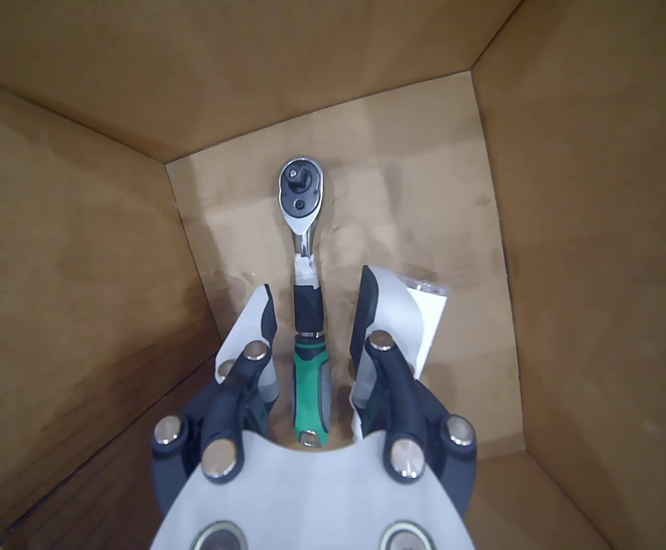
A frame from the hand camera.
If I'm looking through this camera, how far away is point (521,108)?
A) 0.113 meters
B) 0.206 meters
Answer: A)
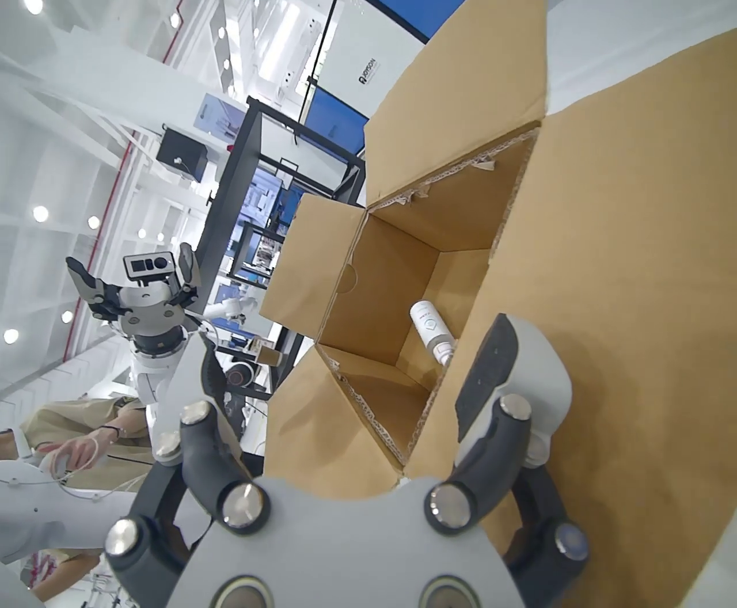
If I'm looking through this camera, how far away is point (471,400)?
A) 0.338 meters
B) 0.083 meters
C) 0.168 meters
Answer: B)
